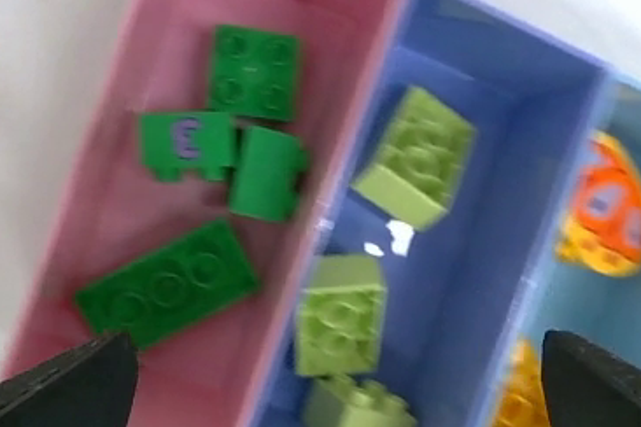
Input: If a visual-servo error is the light green brick near (412, 179)'s pixel position minus the pale yellow-and-orange lego near (613, 226)'s, does the x part of that error point right or left?
Output: left
Input: In a pixel editor, which arrow, left or right, would you hold to drag a marker placed on the light green brick near (412, 179) over to the pale yellow-and-orange lego near (613, 226)?
Output: right
